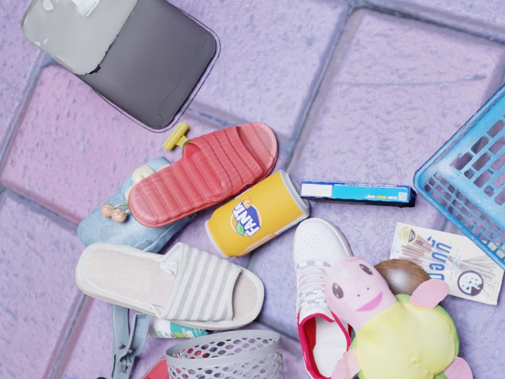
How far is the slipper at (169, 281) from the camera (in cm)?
92.7
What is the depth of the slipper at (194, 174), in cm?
93.4
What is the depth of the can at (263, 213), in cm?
94.4
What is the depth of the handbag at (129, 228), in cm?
98.6
